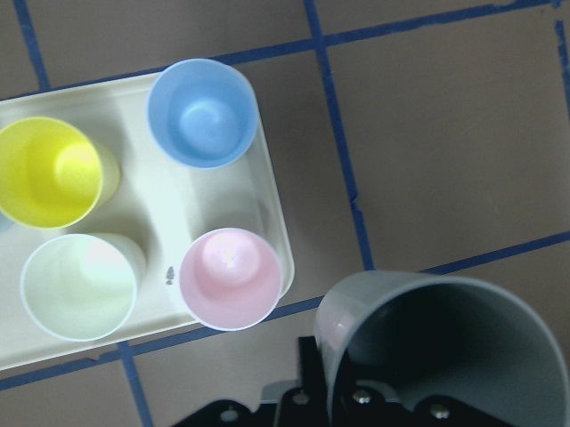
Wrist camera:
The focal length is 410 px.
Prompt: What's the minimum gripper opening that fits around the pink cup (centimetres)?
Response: Probably around 8.1 centimetres.

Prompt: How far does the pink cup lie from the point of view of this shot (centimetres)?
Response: 35.9 centimetres or so.

